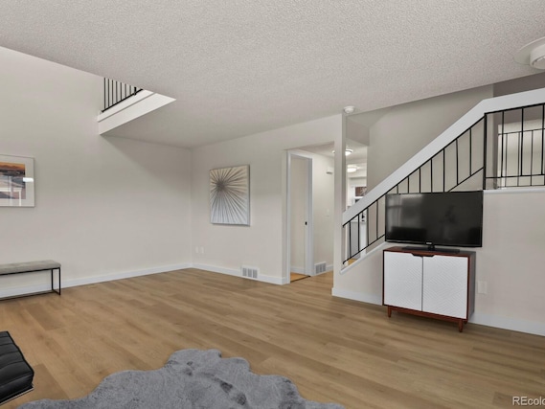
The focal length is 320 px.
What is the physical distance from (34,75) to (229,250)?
4.09 m

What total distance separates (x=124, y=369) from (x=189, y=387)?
0.62 metres

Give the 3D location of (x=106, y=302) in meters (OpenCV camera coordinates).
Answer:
(-2.18, 1.28, 4.16)

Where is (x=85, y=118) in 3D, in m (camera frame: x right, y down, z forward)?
(-3.07, -1.42, 5.19)

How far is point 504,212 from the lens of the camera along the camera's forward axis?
10.7ft

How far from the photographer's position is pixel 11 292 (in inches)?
175

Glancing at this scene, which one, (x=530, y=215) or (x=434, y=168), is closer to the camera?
(x=530, y=215)

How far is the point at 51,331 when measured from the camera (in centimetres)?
315

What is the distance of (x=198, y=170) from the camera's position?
21.4ft

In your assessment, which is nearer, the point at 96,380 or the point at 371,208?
the point at 96,380

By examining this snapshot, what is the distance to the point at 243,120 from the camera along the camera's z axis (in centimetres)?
460

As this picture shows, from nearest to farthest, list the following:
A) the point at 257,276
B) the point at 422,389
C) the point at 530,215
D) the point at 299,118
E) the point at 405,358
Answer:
the point at 422,389
the point at 405,358
the point at 530,215
the point at 299,118
the point at 257,276

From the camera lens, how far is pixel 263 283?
5.24m

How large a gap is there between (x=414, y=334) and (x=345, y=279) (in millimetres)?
1314

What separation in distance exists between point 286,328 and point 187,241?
3884mm

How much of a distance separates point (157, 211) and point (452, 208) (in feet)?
16.2

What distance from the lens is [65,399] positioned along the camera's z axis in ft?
6.59

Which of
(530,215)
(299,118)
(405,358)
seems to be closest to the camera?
(405,358)

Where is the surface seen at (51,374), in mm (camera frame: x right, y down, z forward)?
(-1645, 1259, 2347)

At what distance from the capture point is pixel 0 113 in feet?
14.4

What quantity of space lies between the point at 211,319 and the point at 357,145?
142 inches

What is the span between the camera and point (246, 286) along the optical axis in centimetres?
496

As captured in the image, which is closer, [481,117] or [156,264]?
[481,117]
